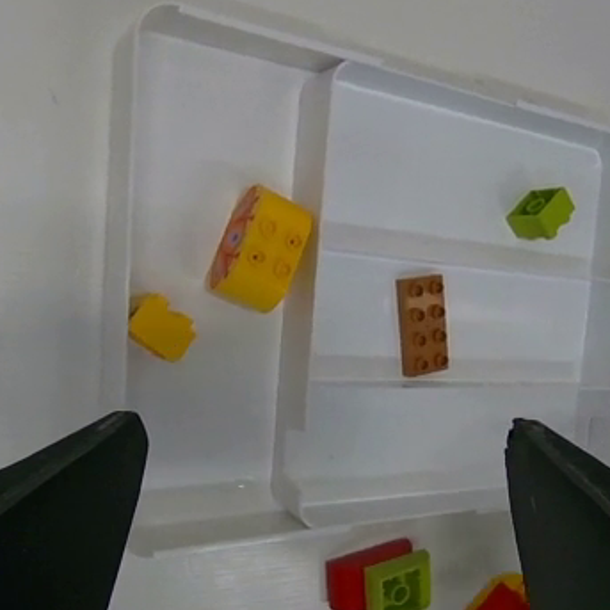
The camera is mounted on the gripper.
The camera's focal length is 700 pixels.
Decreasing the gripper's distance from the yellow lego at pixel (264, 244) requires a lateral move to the left.
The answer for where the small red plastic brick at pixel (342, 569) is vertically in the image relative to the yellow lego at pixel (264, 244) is down.
